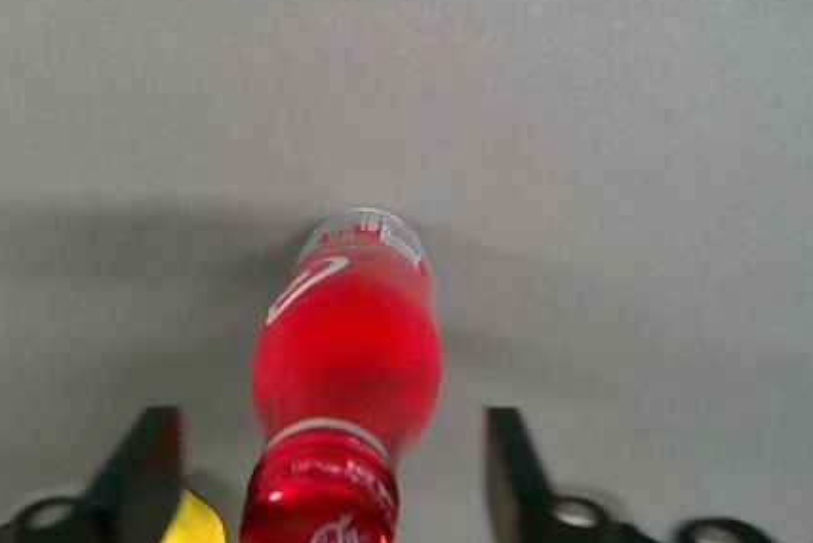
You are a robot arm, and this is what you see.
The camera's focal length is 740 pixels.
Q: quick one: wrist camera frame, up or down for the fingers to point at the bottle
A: Up.
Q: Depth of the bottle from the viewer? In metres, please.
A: 0.150 meters.
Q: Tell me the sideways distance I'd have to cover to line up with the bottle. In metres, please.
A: 0.005 meters right.
